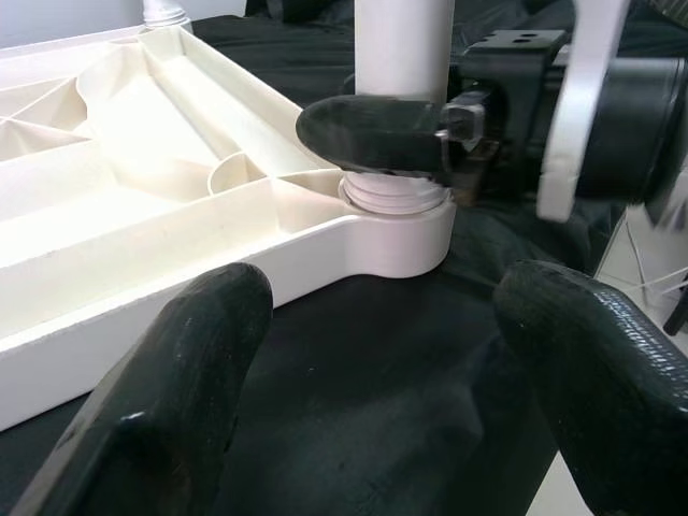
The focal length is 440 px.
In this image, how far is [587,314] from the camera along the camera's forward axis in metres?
0.070

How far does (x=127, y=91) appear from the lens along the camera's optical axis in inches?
14.13

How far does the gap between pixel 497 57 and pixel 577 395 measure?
101 mm

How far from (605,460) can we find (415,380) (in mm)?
97

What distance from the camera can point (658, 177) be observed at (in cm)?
12.0

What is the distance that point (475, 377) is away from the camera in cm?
15.9

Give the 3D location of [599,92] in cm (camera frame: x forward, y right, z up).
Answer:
(11.8, 7.0, 4.6)

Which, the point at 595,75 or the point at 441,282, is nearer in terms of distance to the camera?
the point at 595,75

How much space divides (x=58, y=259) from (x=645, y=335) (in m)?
0.177

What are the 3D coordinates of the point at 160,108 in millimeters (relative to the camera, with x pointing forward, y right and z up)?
(327, -135, 113)

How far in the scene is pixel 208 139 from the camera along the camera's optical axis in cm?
27.8

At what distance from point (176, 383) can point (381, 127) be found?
10.7cm

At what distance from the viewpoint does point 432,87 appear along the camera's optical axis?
0.153m

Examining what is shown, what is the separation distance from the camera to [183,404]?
2.33 inches

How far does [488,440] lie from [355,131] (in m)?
0.110

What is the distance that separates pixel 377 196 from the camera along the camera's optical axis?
174mm

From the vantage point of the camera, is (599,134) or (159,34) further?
(159,34)

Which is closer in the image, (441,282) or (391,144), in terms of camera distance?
(391,144)

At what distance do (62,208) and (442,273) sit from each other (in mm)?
203

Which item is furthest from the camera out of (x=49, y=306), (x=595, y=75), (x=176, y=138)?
(x=176, y=138)

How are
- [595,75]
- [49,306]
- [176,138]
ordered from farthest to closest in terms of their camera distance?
1. [176,138]
2. [49,306]
3. [595,75]

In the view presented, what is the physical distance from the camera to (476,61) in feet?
0.436

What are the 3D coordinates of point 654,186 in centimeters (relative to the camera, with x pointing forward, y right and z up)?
(12.2, 8.8, 2.1)
